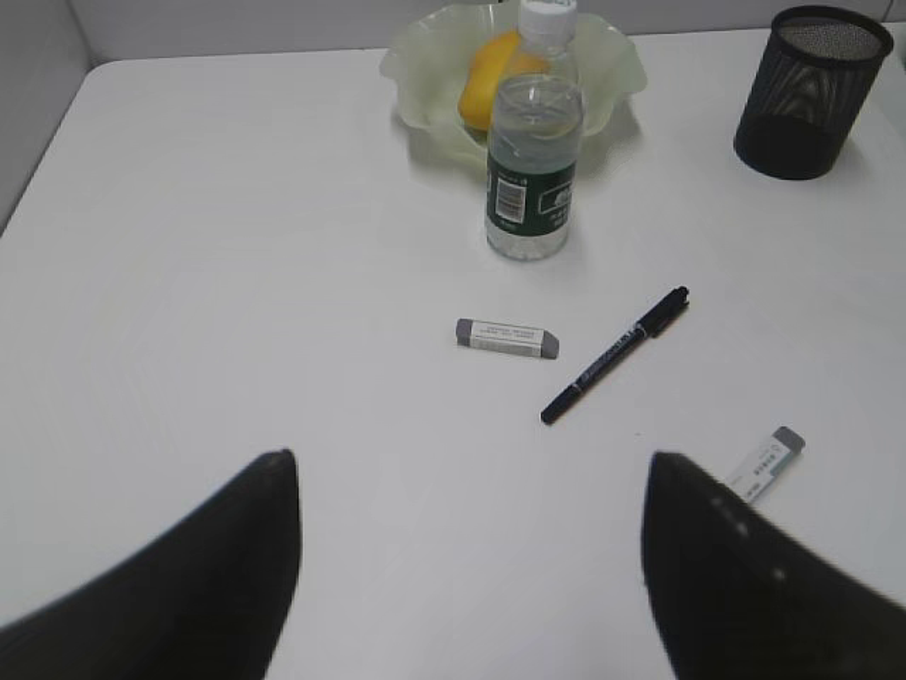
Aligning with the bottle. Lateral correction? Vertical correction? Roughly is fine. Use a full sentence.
In the wrist camera view, aligning the jaws with the bottle takes a move of 2 inches right and 2 inches up.
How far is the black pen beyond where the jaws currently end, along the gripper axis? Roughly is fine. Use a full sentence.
In the pointing direction, the distance still to close between the jaws and the black pen is 12 inches.
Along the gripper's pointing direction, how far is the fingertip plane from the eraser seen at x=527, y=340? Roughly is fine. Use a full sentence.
The approach depth from the fingertips to the eraser seen at x=527, y=340 is about 12 inches.
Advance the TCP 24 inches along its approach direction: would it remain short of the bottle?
No.
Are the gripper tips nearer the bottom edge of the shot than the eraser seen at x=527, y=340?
Yes.
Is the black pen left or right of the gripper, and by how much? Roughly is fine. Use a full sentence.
The side-to-side move that centers the gripper on the black pen is 5 inches right.
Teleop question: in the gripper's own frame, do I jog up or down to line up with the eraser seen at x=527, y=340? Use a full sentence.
To aim directly at the eraser seen at x=527, y=340, the end effector must shift, in its own frame, down.
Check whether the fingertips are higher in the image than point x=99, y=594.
Yes.
